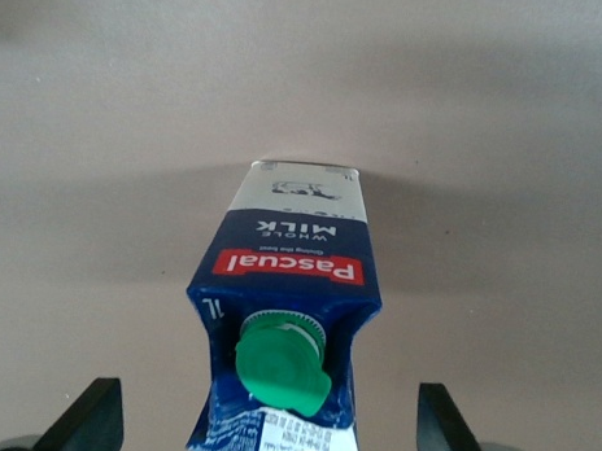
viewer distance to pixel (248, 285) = 180 millimeters.
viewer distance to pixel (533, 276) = 378 millimeters.
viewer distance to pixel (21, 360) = 424 millimeters.
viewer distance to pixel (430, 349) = 404 millimeters.
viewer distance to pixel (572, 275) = 376 millimeters.
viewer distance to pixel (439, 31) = 318 millimeters.
